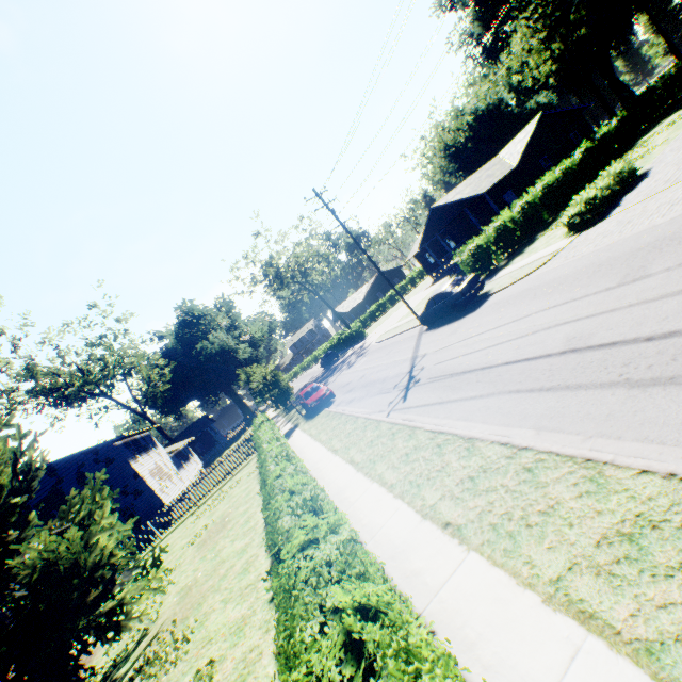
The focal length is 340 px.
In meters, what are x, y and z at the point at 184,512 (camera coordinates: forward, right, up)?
(25.23, -11.55, -12.66)

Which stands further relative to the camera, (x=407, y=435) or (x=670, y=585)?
(x=407, y=435)

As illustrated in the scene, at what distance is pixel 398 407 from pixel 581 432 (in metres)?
7.45

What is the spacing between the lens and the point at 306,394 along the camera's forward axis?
24094mm

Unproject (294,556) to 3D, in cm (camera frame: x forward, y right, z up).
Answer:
(506, -69, -320)

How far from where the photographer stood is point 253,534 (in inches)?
471

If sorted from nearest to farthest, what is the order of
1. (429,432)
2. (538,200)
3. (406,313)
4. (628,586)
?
1. (628,586)
2. (429,432)
3. (538,200)
4. (406,313)

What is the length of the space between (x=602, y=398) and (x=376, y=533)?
475 centimetres

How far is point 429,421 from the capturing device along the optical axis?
9.65m

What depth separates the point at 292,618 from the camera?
346cm

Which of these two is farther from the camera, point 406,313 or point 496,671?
point 406,313

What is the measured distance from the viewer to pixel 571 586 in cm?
354

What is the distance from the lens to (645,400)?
16.5ft

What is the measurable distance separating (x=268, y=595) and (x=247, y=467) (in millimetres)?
17838

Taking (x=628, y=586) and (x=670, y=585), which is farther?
(x=628, y=586)

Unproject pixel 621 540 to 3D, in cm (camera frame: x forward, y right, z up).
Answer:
(358, 295, -210)

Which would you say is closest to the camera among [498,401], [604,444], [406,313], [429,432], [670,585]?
[670,585]

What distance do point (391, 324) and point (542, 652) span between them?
34.9 metres

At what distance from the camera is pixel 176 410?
6600cm

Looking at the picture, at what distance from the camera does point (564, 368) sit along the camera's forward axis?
23.6 feet

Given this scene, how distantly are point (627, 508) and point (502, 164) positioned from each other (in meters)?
34.7

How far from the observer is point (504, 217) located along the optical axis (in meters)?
23.1

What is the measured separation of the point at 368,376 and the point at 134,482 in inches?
866
